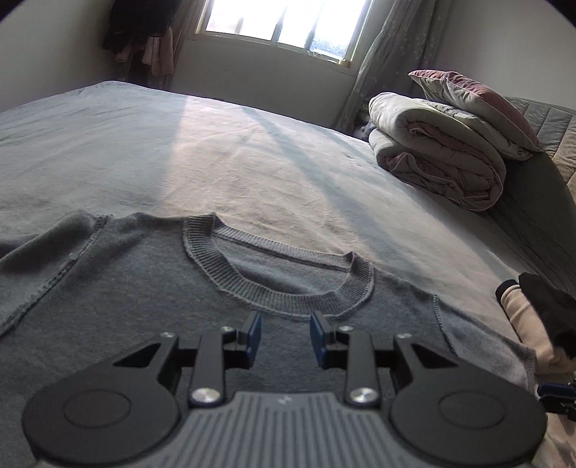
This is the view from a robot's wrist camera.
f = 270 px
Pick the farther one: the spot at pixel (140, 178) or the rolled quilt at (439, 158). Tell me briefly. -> The rolled quilt at (439, 158) is deeper.
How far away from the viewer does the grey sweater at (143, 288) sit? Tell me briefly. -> Its depth is about 180 mm.
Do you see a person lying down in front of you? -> No, nobody is in view.
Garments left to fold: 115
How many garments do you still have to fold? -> 115 garments
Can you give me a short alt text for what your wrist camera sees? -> A dark grey sweater lies spread out on a bed, with folded bedding behind it near a window.
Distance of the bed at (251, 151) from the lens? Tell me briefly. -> 519 mm or so.
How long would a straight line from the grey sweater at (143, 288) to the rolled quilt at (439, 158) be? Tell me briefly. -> Approximately 883 mm.
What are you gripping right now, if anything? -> Nothing, the gripper looks empty.
